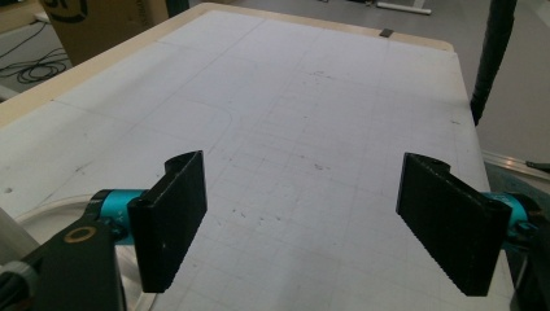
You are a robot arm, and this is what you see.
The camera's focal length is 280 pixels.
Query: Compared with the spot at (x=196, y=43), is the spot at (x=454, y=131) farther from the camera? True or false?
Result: false
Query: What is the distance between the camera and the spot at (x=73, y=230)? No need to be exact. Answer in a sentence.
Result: Judging by eye, the spot at (x=73, y=230) is 6 cm from the camera.
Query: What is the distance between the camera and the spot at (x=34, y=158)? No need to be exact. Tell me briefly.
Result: The spot at (x=34, y=158) sits 28 cm from the camera.
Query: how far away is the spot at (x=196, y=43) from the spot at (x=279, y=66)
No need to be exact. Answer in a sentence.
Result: The vector from the spot at (x=279, y=66) to the spot at (x=196, y=43) has a length of 16 cm.
